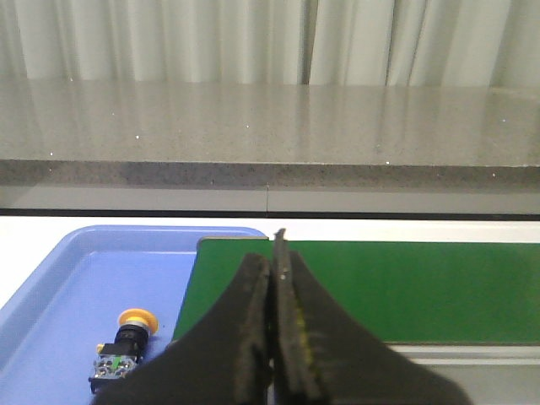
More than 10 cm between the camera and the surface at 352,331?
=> no
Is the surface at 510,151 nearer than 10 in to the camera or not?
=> no
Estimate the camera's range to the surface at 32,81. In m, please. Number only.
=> 1.013
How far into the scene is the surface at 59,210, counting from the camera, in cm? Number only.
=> 61.3
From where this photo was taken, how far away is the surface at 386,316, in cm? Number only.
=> 34.9
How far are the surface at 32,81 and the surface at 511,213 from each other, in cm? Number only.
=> 105.1
